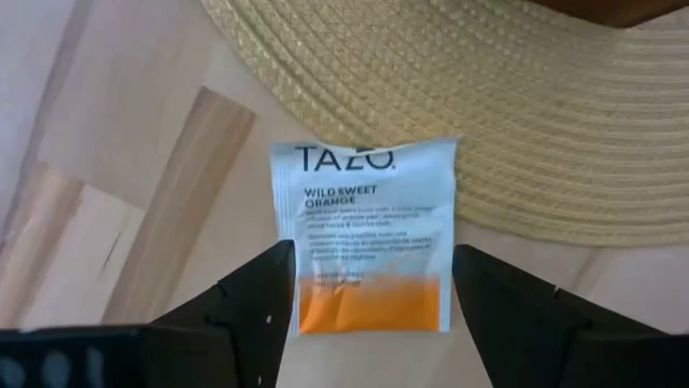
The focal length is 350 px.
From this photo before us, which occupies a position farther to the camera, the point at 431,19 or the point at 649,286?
the point at 649,286

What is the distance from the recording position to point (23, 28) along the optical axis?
0.388 feet

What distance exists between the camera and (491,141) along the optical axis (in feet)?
0.42

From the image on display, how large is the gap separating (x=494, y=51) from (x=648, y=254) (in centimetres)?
10.2

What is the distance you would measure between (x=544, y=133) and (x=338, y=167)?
0.08 metres

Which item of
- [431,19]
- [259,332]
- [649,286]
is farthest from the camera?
[649,286]

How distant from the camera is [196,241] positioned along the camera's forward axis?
13.3 centimetres

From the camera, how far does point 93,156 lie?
12.7 cm

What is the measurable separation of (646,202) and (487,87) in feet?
0.25

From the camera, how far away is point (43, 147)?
0.13 meters

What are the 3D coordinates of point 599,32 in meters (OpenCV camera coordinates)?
(0.088, -0.057, 0.121)

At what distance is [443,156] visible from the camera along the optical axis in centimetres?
12.5

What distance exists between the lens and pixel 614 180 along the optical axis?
13.1cm

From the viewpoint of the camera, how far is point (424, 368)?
145 mm

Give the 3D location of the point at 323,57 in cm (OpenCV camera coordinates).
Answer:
(-0.8, -4.8, 12.1)

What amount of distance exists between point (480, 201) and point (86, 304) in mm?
160
